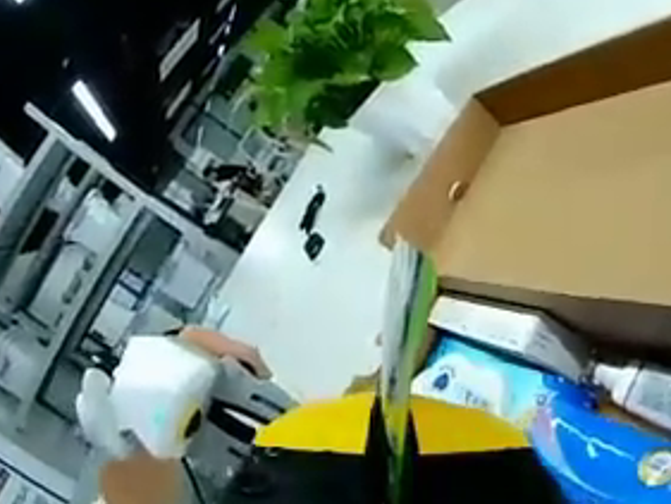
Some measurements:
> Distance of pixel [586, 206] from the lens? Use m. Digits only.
0.185
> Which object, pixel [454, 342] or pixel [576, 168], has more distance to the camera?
pixel [454, 342]
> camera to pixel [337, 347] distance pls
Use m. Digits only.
0.549
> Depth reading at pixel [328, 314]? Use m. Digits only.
0.629
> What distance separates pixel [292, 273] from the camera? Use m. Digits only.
0.892
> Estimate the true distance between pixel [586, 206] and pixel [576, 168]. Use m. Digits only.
0.029
